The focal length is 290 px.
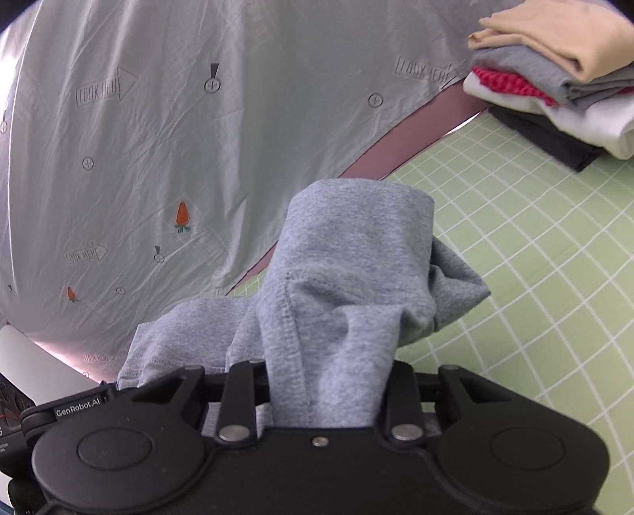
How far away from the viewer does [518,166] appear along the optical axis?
328mm

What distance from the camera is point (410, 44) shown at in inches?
15.72

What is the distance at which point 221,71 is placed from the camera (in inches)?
15.02

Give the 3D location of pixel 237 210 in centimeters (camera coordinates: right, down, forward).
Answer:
(-17.3, -13.0, 57.2)

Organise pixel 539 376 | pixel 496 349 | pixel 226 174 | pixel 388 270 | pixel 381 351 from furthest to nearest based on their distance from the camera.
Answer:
pixel 226 174 > pixel 496 349 > pixel 539 376 > pixel 388 270 > pixel 381 351

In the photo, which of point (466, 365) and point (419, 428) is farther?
point (466, 365)

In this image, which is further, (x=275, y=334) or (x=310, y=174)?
(x=310, y=174)

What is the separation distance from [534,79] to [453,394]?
0.346m

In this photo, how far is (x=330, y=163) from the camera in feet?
1.792

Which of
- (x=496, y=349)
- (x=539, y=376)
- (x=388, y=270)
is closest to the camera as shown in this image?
(x=388, y=270)

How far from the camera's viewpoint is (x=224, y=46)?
35.0 centimetres

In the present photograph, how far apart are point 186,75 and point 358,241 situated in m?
0.480

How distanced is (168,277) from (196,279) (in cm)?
7.6

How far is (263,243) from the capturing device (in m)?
0.622

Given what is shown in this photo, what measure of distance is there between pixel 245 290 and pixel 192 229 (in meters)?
0.176

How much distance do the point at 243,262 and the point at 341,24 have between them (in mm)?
524

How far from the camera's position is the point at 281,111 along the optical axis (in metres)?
0.465

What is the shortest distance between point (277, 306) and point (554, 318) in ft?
0.815

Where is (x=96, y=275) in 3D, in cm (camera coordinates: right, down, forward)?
(-60.2, 0.2, 61.4)

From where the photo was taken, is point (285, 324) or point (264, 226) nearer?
point (285, 324)

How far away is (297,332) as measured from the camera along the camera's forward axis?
89 mm

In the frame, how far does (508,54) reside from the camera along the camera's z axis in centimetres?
23.8

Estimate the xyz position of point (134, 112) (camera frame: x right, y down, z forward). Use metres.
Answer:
(-0.335, -0.289, 0.387)
